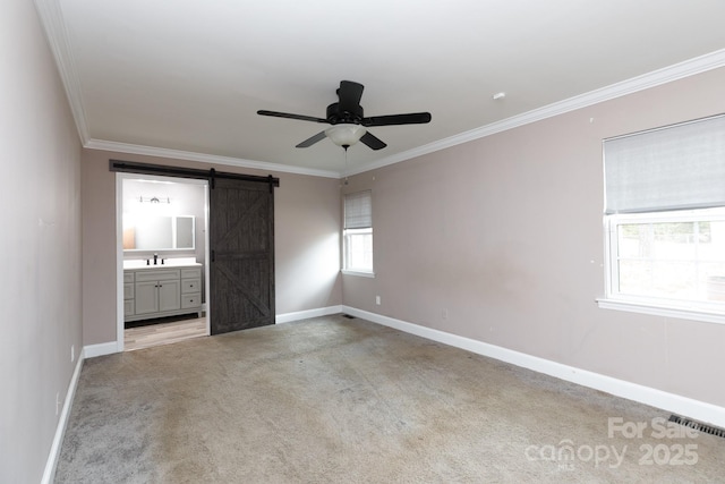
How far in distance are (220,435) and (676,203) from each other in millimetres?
3770

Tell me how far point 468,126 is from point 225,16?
2676mm

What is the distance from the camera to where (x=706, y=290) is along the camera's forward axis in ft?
8.38

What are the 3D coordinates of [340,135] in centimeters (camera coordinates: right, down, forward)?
(-17, -83, 265)

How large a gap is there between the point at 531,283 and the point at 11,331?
3770 millimetres

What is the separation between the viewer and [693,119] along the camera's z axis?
2.49m

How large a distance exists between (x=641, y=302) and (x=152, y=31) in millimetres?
4045

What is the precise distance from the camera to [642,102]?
8.97 ft

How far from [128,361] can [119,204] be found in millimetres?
1893

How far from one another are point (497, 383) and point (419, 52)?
2867 mm

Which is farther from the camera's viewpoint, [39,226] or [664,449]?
[664,449]

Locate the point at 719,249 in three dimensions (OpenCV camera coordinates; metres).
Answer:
(2.62, 0.06, 2.48)

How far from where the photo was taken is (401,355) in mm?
3926

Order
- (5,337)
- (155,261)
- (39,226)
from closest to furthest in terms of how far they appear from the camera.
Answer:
(5,337)
(39,226)
(155,261)

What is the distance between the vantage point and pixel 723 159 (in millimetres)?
2381

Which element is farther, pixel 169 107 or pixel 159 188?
pixel 159 188

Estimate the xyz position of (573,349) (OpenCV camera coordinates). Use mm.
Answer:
(1960, 999, 3143)

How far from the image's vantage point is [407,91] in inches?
113

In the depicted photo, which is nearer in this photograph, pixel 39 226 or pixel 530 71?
pixel 39 226

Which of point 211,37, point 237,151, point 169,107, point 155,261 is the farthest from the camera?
point 155,261

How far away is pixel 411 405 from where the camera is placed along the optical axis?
2.78m

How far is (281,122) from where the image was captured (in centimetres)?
352

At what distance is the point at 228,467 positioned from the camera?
204 cm
